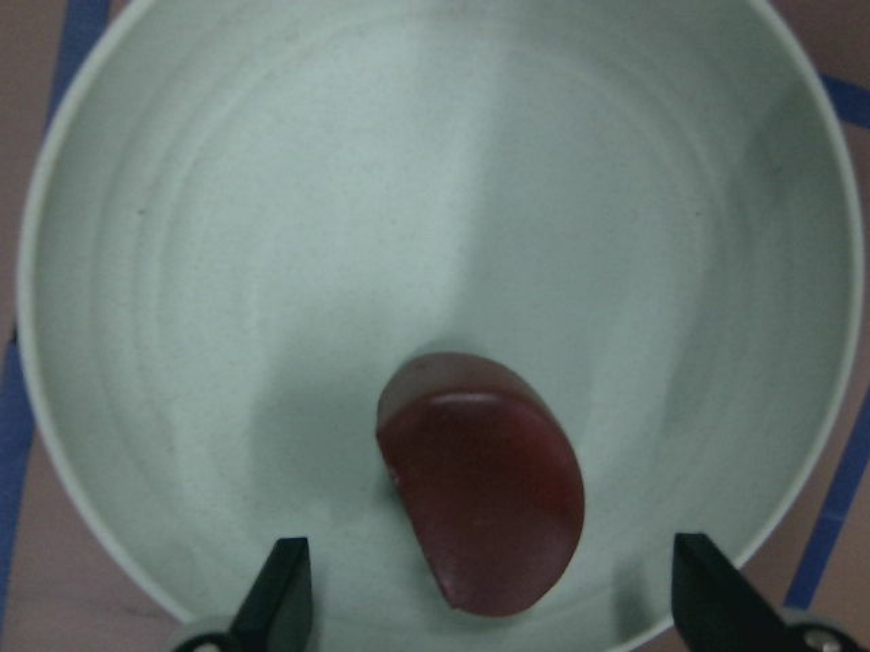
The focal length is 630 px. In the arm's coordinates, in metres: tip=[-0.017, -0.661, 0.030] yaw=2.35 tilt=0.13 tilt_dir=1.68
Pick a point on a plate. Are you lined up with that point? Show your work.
Plate: pixel (291, 197)
Where the gripper would land: (487, 553)
Gap right in the image ≈ -0.047 m
Gap up in the image ≈ 0.090 m
Image right, in the arm's axes = (cos(yaw), sin(yaw)) = (cos(2.35), sin(2.35)) = (-0.703, 0.711)
Image up, in the arm's axes = (-sin(yaw), cos(yaw)) = (-0.711, -0.703)
Move = gap right × image right + gap up × image up = -0.047 × (-0.703, 0.711) + 0.090 × (-0.711, -0.703) = (-0.031, -0.097) m
New position = tip + move = (-0.017, -0.661) + (-0.031, -0.097) = (-0.048, -0.758) m
Length of the move = √((-0.031)² + (-0.097)²) = 0.102 m
Lined up (within 0.02 m)? 0.102 ≥ 0.02, so no
